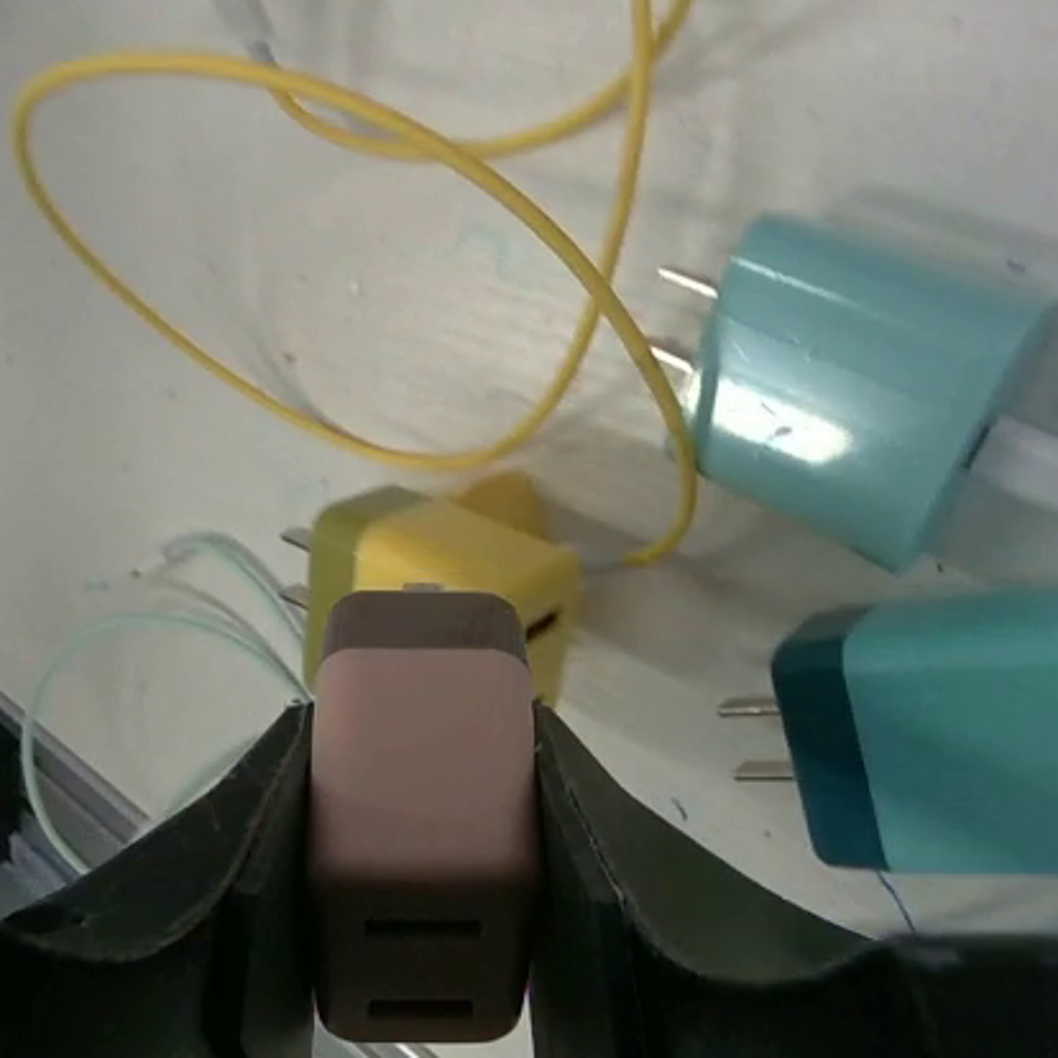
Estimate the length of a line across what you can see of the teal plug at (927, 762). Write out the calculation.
Physical size ~ 4.2 cm
Edge pixels: (910, 604), (939, 871)
Apparent size = sqrt((939 - 910)**2 + (871 - 604)**2) = 269 px
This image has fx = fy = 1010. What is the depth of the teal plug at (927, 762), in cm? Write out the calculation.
Distance from the camera = focal length * physical size / apparent size = 1010 * 4.2 / 269 = 15.8 cm
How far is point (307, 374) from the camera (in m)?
0.25
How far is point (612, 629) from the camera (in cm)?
21.4
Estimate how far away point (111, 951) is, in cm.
5.8
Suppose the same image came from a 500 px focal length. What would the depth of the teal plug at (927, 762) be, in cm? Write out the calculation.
Distance from the camera = focal length * physical size / apparent size = 500 * 4.2 / 269 = 7.8 cm
